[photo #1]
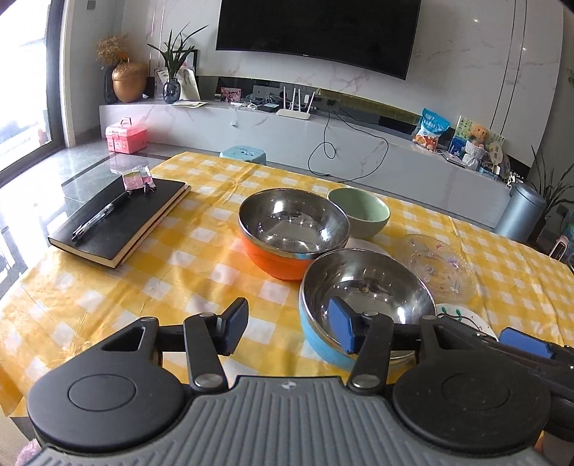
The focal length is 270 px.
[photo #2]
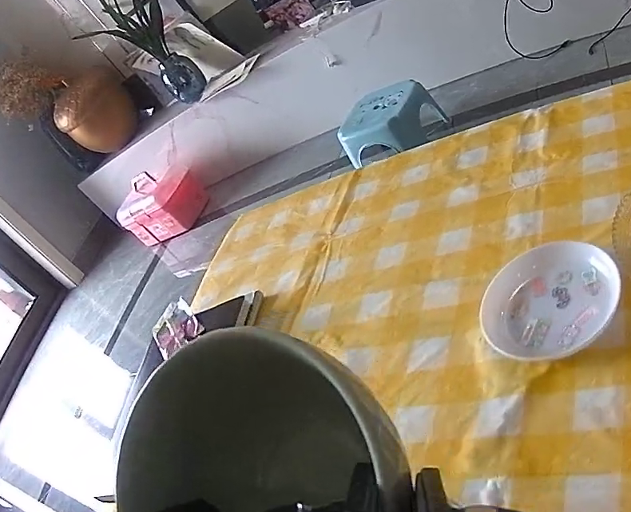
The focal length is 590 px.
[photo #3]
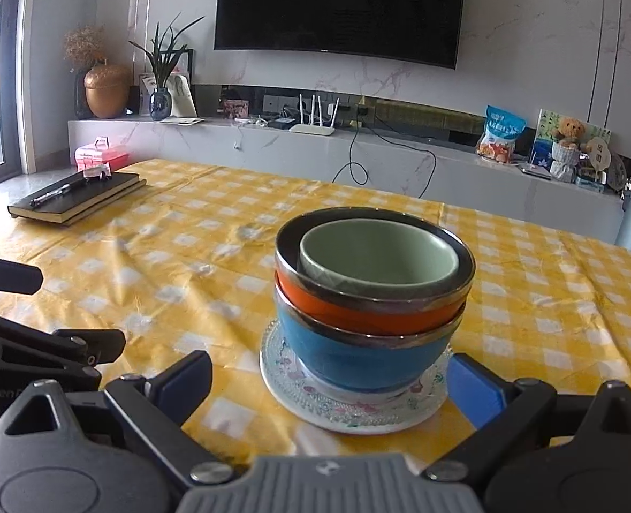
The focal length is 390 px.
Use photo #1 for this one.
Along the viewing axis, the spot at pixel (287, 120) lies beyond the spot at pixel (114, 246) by 116.1 centimetres.
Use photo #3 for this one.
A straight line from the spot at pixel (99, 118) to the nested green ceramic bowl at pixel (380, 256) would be 243.5 centimetres long.
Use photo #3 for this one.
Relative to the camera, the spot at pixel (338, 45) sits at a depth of 167.8 centimetres.
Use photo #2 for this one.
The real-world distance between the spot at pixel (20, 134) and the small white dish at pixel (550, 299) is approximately 255.4 centimetres.
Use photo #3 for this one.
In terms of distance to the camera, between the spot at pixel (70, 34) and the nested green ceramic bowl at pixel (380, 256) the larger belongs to the spot at pixel (70, 34).
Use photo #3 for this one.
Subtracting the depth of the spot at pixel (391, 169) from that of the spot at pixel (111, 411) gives -161.1 centimetres.
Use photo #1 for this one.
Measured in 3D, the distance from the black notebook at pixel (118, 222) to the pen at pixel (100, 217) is 3.4 centimetres.
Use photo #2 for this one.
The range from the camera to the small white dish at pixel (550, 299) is 37.5 centimetres.
